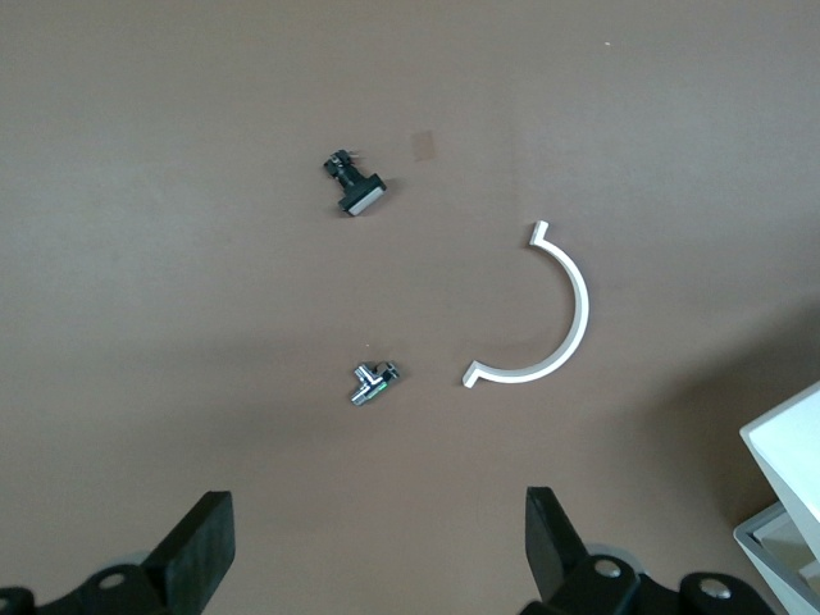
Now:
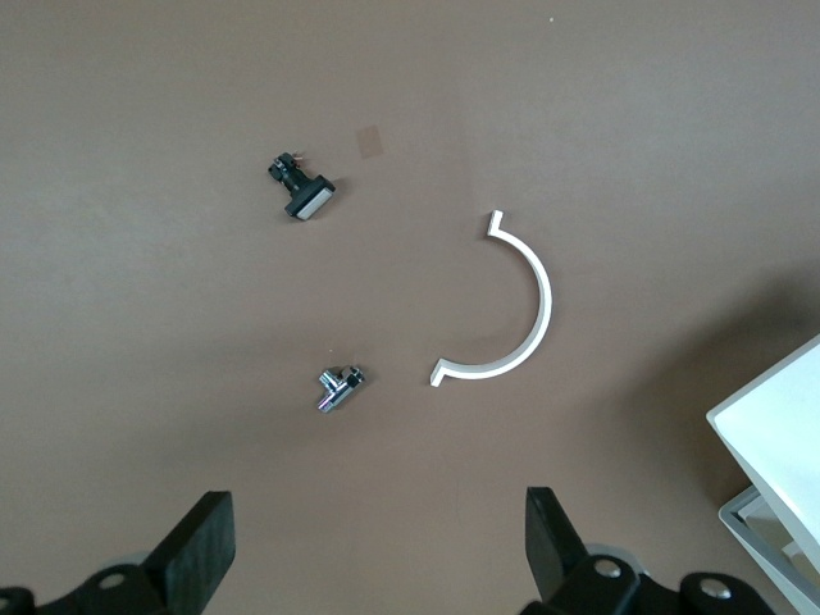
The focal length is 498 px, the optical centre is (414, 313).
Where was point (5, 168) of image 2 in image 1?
[67, 144]
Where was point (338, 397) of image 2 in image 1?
[372, 391]
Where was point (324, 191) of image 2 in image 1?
[377, 189]
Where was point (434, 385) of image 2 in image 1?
[468, 386]
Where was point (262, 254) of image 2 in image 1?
[309, 246]
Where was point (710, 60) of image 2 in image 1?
[755, 94]
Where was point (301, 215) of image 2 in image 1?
[352, 211]
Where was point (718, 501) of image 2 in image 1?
[733, 521]
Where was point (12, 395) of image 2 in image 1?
[49, 366]
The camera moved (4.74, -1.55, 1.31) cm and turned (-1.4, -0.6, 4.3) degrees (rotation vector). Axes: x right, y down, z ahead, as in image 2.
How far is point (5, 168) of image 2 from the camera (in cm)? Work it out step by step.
Match in image 1: (67, 144)
Lens distortion: small
Corrected for the turn = (67, 144) rotated by (1.4, 0.6, -4.3) degrees = (60, 158)
Disparity in x = 60 − 5 = 55 px
Pixels from centre = 60 − 414 = -354 px
Depth = (focal length × move right − pixels from centre × move ahead) / disparity = (498 × 4.74 − (-354) × 1.31) / 55 = (2360.52 − (-463.74)) / 55 = 2824.26 / 55 = 51.4 cm
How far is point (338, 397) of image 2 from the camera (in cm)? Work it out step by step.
Match in image 1: (372, 391)
Lens distortion: small
Corrected for the turn = (372, 391) rotated by (1.4, 0.6, -4.3) degrees = (383, 381)
Disparity in x = 383 − 338 = 45 px
Pixels from centre = 383 − 414 = -31 px
Depth = (focal length × move right − pixels from centre × move ahead) / disparity = (498 × 4.74 − (-31) × 1.31) / 45 = (2360.52 − (-40.61)) / 45 = 2401.13 / 45 = 53.4 cm
